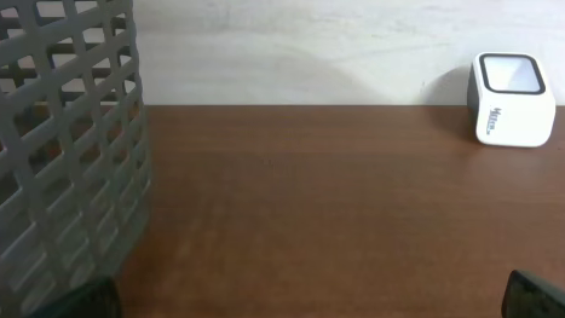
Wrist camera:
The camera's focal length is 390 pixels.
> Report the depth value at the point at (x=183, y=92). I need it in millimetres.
658 millimetres
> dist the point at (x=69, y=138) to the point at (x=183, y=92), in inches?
16.9 inches
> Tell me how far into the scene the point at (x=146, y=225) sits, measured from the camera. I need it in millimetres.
396 millimetres
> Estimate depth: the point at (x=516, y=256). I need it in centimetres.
32.4 centimetres
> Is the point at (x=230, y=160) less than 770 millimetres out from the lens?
yep
